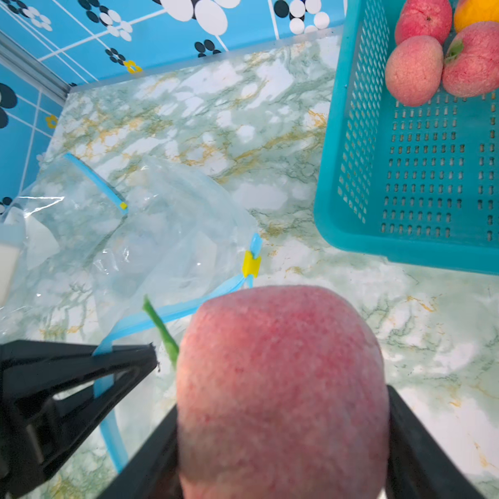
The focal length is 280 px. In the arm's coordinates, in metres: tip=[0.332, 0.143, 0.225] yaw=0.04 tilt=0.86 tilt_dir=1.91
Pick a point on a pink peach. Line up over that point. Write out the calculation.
Pink peach: pixel (281, 379)
Going straight down, the gripper lands at: (279, 403)
Error right in the picture ≈ 0.011 m
Error up in the picture ≈ 0.010 m
Picture right, in the arm's axes = (cos(yaw), sin(yaw)) = (cos(0.04), sin(0.04)) = (0.999, 0.040)
Picture up, in the arm's axes = (-sin(yaw), cos(yaw)) = (-0.040, 0.999)
Move = error right × picture right + error up × picture up = 0.011 × (0.999, 0.040) + 0.010 × (-0.040, 0.999) = (0.011, 0.010) m
Goal = tip + move = (0.332, 0.143) + (0.011, 0.010) = (0.343, 0.153) m
Length of the move = √(0.011² + 0.010²) = 0.015 m
Lined up to begin with (within 0.02 m)? 0.015 < 0.02, so yes
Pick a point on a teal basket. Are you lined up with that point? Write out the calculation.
Teal basket: pixel (425, 259)
Going straight down, the gripper lands at: (279, 403)
Error right in the picture ≈ 0.070 m
Error up in the picture ≈ 0.072 m
Picture right, in the arm's axes = (cos(yaw), sin(yaw)) = (cos(0.04), sin(0.04)) = (0.999, 0.040)
Picture up, in the arm's axes = (-sin(yaw), cos(yaw)) = (-0.040, 0.999)
Move = error right × picture right + error up × picture up = 0.070 × (0.999, 0.040) + 0.072 × (-0.040, 0.999) = (0.067, 0.075) m
Goal = tip + move = (0.332, 0.143) + (0.067, 0.075) = (0.399, 0.218) m
Length of the move = √(0.067² + 0.075²) = 0.101 m
Lined up (within 0.02 m)? 0.101 ≥ 0.02, so no
